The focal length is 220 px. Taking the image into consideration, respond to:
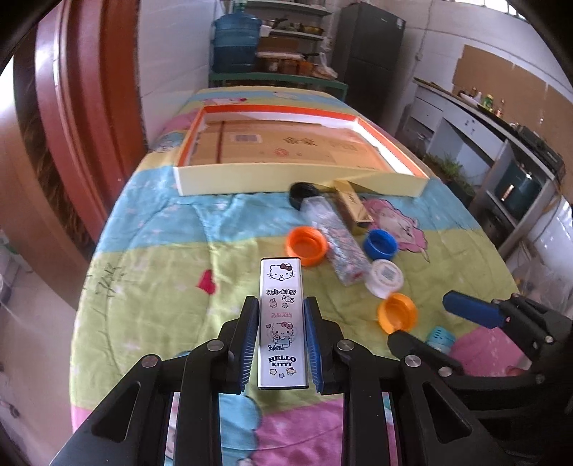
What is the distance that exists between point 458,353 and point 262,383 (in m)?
0.16

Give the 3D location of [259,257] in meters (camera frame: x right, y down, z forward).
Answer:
(-0.017, 0.009, 0.164)

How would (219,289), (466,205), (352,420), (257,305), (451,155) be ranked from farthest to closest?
(451,155)
(466,205)
(219,289)
(257,305)
(352,420)

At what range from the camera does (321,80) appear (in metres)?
1.01

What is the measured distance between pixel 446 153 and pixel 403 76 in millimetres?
1247

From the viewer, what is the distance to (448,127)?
1022 mm

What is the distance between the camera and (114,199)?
0.27 meters

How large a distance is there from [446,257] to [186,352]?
256 mm

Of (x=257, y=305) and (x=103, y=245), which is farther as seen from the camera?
(x=103, y=245)

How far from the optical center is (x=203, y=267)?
153 millimetres

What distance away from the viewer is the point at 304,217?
195 mm

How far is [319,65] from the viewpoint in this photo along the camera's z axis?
1006 mm

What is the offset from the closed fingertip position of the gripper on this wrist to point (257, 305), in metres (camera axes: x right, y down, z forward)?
(-0.013, -0.002, -0.014)

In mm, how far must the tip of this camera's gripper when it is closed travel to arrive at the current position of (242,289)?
31

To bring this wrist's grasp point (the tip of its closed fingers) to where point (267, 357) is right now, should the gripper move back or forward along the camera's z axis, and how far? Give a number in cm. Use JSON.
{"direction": "back", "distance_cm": 2.9}

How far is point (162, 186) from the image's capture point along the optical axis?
0.678ft

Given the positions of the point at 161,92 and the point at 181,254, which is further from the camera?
the point at 161,92

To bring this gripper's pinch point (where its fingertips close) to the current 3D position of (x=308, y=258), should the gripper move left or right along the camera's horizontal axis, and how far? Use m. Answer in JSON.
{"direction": "right", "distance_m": 0.019}

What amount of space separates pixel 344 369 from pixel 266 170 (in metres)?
0.17

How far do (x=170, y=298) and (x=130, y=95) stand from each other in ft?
0.98

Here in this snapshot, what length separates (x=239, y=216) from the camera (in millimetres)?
189

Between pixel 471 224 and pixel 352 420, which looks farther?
pixel 471 224

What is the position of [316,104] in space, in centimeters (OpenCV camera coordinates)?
(9.5, -39.3, 52.2)

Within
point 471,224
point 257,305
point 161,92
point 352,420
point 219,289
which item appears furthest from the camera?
point 161,92

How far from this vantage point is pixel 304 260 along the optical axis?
161mm

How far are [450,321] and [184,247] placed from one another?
23.2 centimetres

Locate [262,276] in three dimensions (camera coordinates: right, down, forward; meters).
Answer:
(-0.012, 0.018, 0.129)
